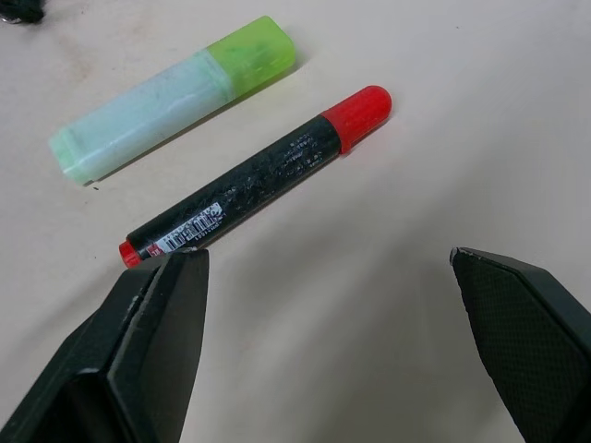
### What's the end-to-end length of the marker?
About 11.4 cm.

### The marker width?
About 1.7 cm.

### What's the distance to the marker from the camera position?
About 12.7 cm.

